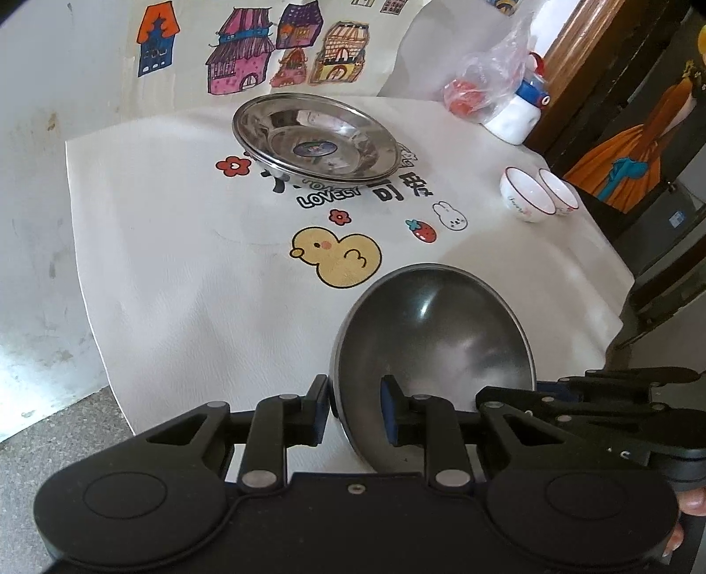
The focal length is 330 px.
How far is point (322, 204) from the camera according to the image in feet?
0.882

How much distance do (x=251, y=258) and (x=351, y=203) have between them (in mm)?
110

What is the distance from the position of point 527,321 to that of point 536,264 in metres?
0.099

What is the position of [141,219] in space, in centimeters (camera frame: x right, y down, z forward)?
(-15.9, -6.3, 20.0)

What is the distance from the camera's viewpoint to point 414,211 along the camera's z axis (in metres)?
0.306

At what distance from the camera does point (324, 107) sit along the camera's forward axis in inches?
12.38

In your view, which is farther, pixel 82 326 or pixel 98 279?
pixel 82 326

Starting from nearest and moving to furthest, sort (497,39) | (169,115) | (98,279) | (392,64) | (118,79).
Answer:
(98,279) < (118,79) < (169,115) < (392,64) < (497,39)

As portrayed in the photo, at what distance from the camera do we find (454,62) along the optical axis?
1.507 feet

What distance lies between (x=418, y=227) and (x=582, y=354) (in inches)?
8.73

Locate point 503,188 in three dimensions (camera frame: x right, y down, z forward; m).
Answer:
(0.187, -0.148, 0.372)

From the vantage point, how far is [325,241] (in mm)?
247

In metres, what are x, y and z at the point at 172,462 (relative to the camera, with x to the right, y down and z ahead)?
(-0.041, 0.035, 0.059)

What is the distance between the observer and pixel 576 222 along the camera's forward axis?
1.519 ft

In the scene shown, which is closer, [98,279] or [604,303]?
[98,279]

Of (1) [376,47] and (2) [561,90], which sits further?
(2) [561,90]

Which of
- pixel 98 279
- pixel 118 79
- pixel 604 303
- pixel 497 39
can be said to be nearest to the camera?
pixel 98 279

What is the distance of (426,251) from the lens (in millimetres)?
281

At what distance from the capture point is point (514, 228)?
36.4cm

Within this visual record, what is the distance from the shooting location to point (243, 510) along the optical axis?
5.0 cm

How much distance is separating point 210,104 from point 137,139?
0.336ft

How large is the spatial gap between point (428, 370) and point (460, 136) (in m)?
0.442

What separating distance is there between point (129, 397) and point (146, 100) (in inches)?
11.69
